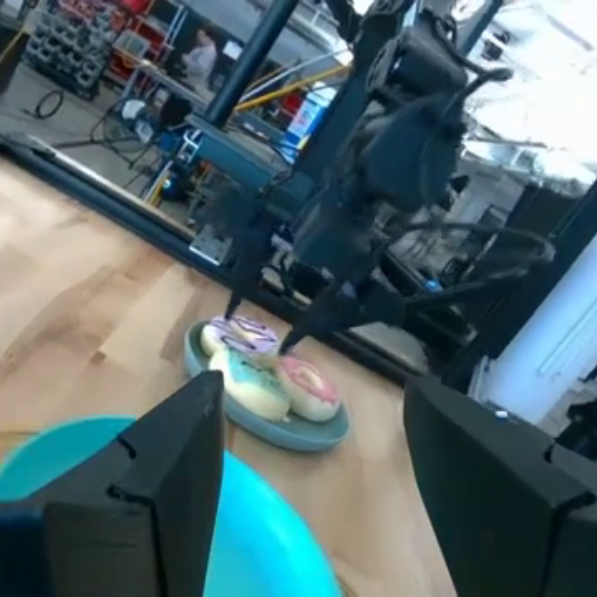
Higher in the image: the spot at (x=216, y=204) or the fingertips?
The spot at (x=216, y=204) is higher in the image.

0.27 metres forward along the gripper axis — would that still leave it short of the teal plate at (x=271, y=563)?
No

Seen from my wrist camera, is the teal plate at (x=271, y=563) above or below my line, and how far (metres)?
0.200 metres down relative to the gripper axis.

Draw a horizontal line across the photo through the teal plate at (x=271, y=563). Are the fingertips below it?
No.

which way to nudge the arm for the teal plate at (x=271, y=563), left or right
Left, judging by the image.

